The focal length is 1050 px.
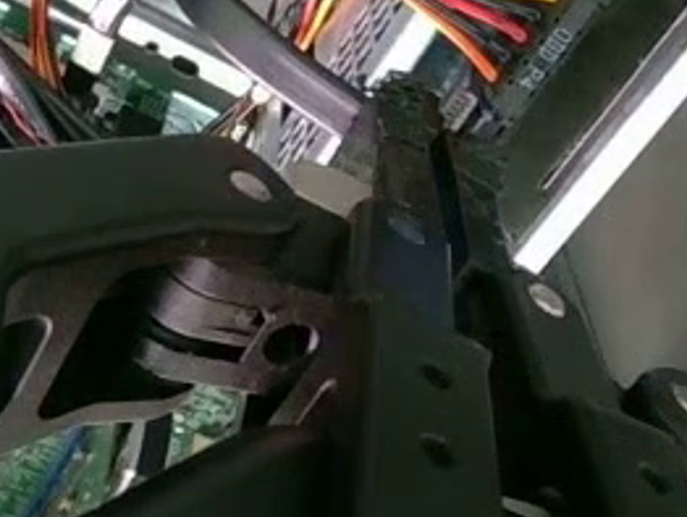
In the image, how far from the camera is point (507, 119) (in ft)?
0.54

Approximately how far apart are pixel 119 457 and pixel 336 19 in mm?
167

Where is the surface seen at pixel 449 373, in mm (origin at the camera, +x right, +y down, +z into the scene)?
(9, 10, 93)

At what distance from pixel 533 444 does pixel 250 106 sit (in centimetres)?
17.2

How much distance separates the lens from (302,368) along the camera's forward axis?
0.381 ft

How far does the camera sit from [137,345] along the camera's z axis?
0.357 ft

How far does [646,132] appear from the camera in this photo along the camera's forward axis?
0.563 ft

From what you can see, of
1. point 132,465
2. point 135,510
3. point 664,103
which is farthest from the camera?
point 132,465

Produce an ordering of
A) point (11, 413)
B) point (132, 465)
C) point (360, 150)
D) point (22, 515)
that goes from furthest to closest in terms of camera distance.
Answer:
point (22, 515) > point (132, 465) > point (360, 150) > point (11, 413)

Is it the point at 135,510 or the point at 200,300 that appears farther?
the point at 200,300

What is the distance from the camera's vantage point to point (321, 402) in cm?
9.5

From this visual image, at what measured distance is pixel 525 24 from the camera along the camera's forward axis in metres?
0.16

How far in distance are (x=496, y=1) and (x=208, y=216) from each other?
7.1cm

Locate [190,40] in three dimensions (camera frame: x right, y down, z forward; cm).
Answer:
(-4.7, -6.7, 31.7)

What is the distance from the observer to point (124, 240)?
96 millimetres

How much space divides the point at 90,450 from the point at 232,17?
0.23 meters

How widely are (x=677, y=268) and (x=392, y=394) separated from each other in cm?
17.8

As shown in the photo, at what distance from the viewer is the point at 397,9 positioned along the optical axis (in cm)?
19.2

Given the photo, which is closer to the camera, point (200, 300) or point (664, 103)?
point (200, 300)

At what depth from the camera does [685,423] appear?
0.12m

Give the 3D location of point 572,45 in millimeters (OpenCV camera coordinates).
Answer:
(34, -32, 155)

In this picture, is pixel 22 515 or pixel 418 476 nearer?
pixel 418 476

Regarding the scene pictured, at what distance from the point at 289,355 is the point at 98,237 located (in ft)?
0.10
